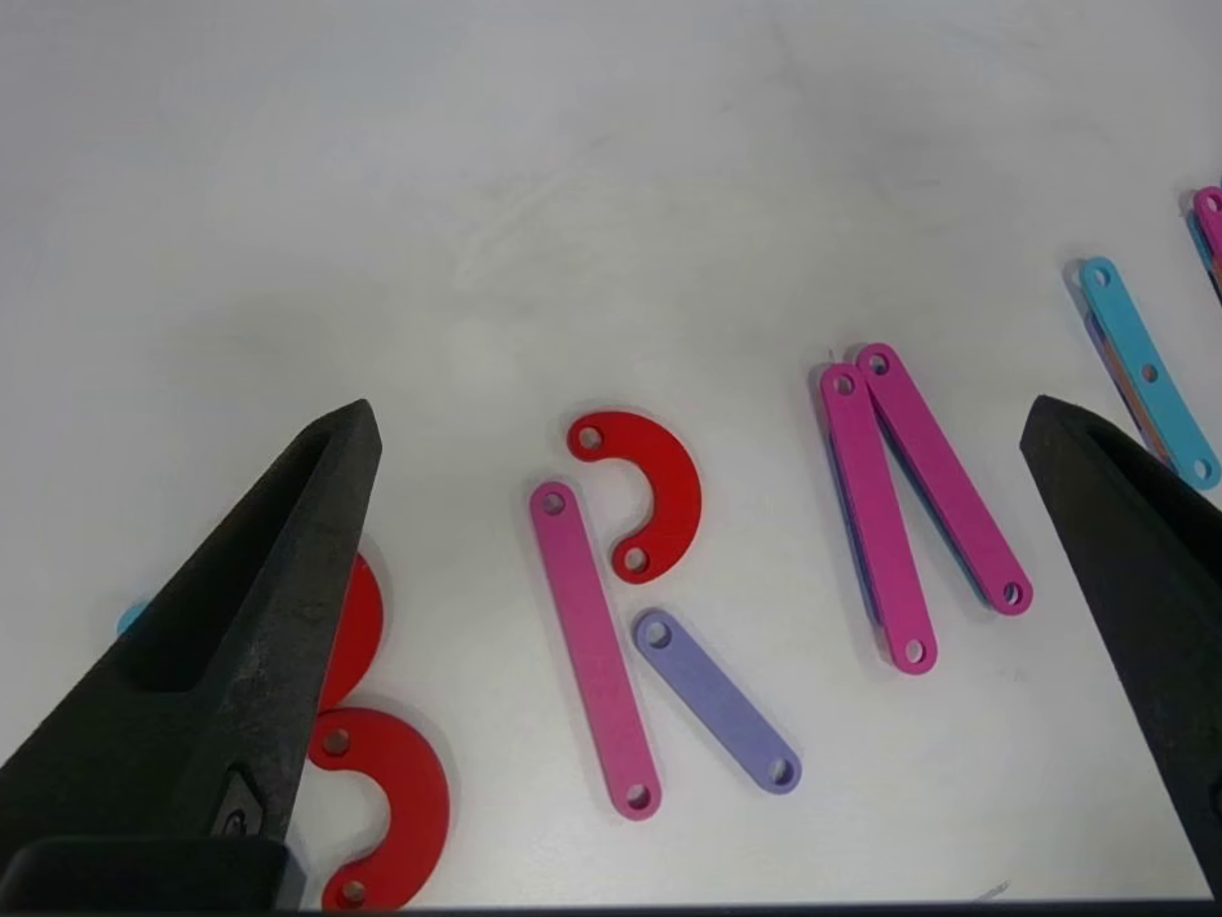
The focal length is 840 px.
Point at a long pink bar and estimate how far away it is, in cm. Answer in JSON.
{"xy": [849, 408], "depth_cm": 34.5}
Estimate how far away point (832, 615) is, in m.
0.341
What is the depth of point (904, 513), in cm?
35.6
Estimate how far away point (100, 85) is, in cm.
31.2
